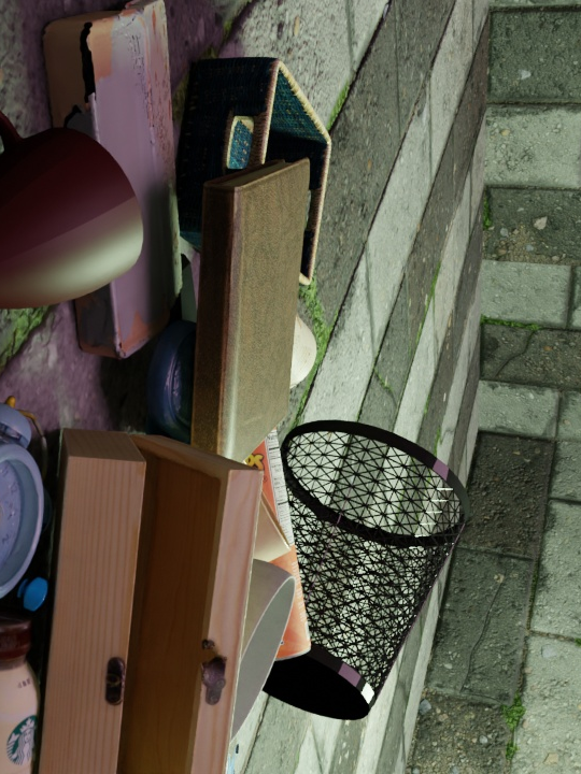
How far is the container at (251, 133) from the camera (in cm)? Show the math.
Opposite edges: (193, 63), (310, 283)
Actual span across the view ~ 21.2 cm
Apparent span = sqrt((310 - 193)**2 + (283 - 63)**2) = 249 px
Focal length ~ 990 px
Distance = focal length * actual span / apparent span = 990 * 21.2 / 249 = 84.3 cm
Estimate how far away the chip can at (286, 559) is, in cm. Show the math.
Opposite edges: (262, 442), (294, 656)
Actual span across the view ~ 19.5 cm
Apparent span = sqrt((294 - 262)**2 + (656 - 442)**2) = 216 px
Distance = focal length * actual span / apparent span = 990 * 19.5 / 216 = 89.4 cm
